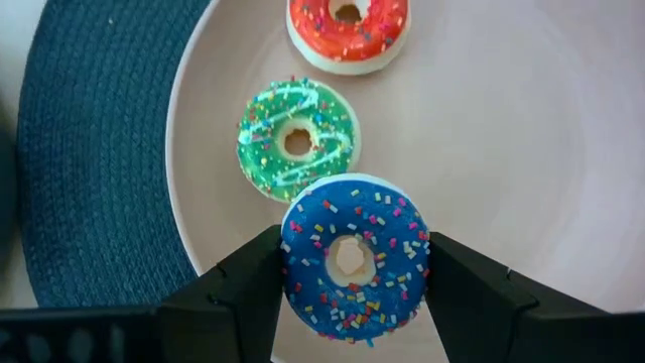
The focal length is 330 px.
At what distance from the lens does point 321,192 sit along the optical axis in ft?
0.28

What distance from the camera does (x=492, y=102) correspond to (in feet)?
0.46

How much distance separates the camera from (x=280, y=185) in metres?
0.12

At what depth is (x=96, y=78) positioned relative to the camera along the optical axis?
0.15 m

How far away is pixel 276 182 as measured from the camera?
0.12 m

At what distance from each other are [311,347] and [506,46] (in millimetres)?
149

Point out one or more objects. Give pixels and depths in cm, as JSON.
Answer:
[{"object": "green donut", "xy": [297, 139], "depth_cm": 12.9}, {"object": "red donut", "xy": [348, 31], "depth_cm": 12.3}, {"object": "blue sprinkled donut", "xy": [353, 258], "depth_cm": 9.4}]

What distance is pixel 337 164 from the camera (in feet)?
0.39

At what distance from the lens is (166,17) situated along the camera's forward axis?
0.15m

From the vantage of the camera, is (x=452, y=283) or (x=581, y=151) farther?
(x=581, y=151)

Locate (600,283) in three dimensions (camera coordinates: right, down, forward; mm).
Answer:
(102, 37, 120)

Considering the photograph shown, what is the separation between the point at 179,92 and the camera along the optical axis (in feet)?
0.39

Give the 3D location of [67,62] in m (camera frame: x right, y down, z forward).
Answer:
(-0.120, -0.057, 0.150)

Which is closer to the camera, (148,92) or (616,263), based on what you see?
(616,263)

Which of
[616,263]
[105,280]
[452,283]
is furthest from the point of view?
[105,280]

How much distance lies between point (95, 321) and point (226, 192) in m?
0.10

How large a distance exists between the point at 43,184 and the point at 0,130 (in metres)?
0.03
